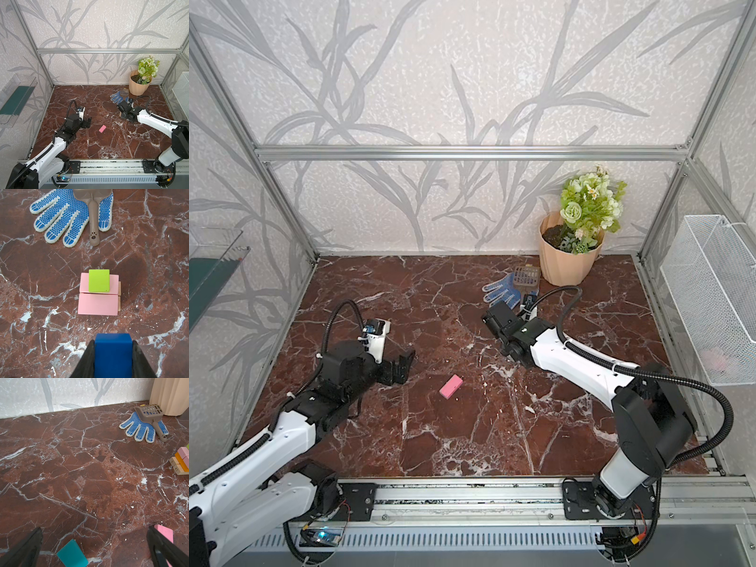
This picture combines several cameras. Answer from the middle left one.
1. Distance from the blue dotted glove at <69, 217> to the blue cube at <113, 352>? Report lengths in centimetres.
25 cm
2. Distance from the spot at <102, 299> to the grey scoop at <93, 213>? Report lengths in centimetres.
17 cm
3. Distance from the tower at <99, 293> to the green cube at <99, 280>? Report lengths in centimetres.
2 cm
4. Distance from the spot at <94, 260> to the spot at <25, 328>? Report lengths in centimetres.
17 cm
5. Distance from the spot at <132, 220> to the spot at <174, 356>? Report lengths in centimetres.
27 cm
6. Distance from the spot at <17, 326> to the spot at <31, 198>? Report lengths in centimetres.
26 cm
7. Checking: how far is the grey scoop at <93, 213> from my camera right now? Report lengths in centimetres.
23 cm
